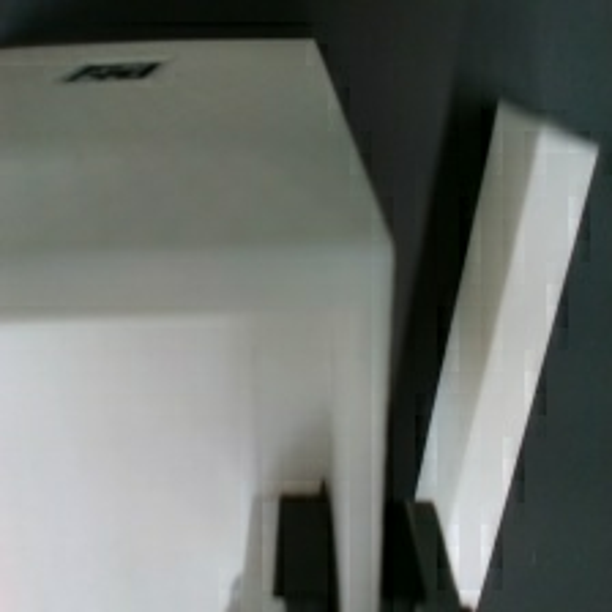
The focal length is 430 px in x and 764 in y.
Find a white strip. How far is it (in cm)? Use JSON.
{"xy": [536, 181], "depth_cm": 14.2}
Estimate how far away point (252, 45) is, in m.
0.15
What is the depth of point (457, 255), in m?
0.18
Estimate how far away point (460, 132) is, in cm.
16.8
